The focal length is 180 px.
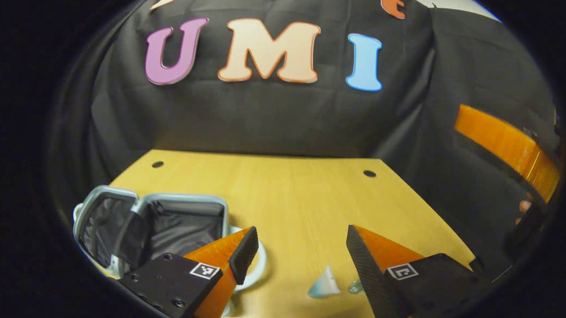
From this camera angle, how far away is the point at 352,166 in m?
0.65

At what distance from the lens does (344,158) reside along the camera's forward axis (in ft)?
2.40

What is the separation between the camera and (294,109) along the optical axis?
0.60m

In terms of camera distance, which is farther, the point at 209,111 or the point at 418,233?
the point at 209,111

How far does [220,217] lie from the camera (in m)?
0.35

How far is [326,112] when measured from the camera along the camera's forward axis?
62.1 cm

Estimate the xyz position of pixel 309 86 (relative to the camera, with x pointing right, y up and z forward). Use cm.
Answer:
(8.8, 29.5, 56.2)

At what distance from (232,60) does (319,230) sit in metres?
0.63

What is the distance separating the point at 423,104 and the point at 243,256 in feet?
3.03

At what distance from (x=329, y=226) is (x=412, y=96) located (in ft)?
2.40

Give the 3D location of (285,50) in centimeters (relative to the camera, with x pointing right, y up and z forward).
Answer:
(-0.4, 42.0, 48.5)

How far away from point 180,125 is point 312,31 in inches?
25.14

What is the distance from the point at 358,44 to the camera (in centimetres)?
47.7

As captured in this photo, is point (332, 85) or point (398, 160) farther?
point (398, 160)

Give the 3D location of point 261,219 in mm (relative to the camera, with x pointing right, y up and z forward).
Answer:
(-52, -161, 381)

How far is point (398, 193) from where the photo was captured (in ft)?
1.59

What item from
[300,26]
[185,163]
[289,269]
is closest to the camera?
[289,269]

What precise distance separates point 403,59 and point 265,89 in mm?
617

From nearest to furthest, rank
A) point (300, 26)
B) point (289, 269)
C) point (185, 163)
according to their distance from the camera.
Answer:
point (289, 269)
point (300, 26)
point (185, 163)

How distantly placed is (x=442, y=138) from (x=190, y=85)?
106.7cm

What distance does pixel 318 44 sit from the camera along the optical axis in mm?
478

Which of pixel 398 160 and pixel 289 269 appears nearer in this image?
pixel 289 269

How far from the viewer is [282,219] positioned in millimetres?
384
